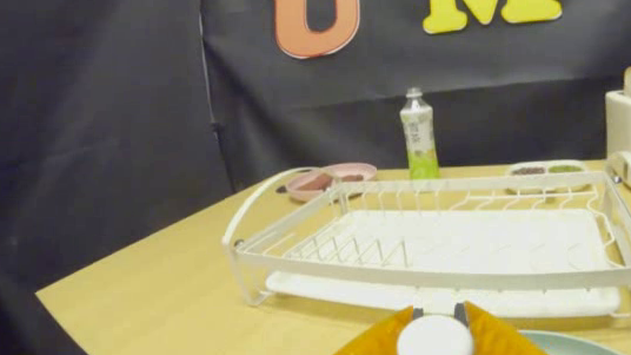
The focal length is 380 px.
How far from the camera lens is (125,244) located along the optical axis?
3.166 ft

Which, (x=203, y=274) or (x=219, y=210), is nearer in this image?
(x=203, y=274)

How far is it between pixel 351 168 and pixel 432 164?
0.287 m

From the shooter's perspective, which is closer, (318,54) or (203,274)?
(203,274)

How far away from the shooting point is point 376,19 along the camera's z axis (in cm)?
90.2

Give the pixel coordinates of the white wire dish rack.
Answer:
(444, 247)

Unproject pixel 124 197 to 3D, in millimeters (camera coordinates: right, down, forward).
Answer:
(-562, 69, 979)

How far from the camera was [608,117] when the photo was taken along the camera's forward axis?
0.543 metres

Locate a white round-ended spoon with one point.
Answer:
(436, 349)

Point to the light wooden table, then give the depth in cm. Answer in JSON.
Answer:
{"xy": [150, 316], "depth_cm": 39.7}

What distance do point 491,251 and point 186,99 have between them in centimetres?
105.2

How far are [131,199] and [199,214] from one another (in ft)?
1.031

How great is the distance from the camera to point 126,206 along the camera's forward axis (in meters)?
0.983

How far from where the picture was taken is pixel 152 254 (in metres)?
0.617

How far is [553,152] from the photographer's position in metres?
0.749

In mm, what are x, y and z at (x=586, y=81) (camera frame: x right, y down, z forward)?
(593, -251, 665)

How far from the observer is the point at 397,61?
35.59 inches

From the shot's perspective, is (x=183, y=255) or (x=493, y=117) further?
(x=493, y=117)

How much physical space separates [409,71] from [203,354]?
2.741 feet

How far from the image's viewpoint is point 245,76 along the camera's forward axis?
44.69 inches
